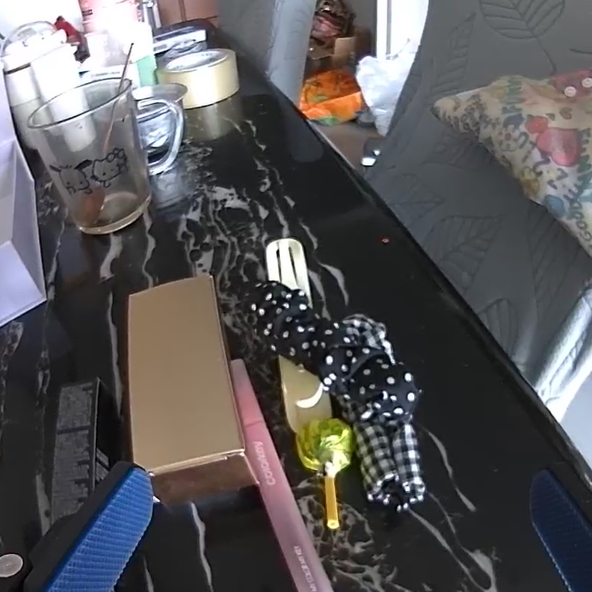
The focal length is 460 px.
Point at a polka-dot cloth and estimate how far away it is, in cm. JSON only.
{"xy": [349, 354], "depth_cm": 20.3}
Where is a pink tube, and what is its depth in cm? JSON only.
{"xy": [291, 530], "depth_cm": 18.3}
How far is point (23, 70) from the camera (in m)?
0.37
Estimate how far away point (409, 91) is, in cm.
52.9
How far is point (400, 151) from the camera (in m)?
0.55
